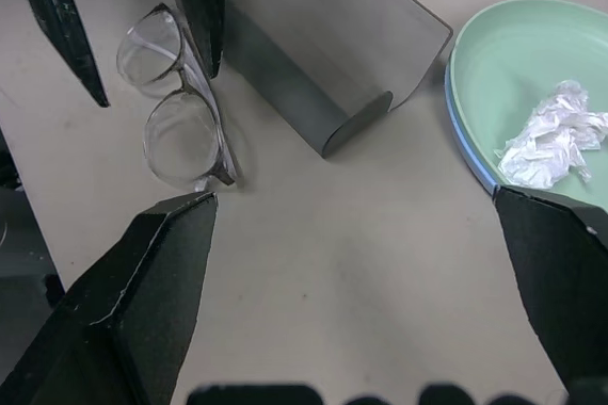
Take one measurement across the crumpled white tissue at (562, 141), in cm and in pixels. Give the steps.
Physical span ≈ 4.0 cm
Endpoints: (531, 113), (586, 163)
Span in the image = √((586 − 531)² + (163 − 113)²) = 74 px
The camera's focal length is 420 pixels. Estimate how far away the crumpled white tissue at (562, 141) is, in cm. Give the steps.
Depth = focal length × physical span / span in the image = 420 × 4.0 / 74 = 22.7 cm
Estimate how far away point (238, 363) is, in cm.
17.9
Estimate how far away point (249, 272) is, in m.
0.198
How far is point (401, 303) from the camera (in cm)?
20.0
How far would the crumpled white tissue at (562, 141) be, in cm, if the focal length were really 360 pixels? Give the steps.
Depth = focal length × physical span / span in the image = 360 × 4.0 / 74 = 19.5 cm
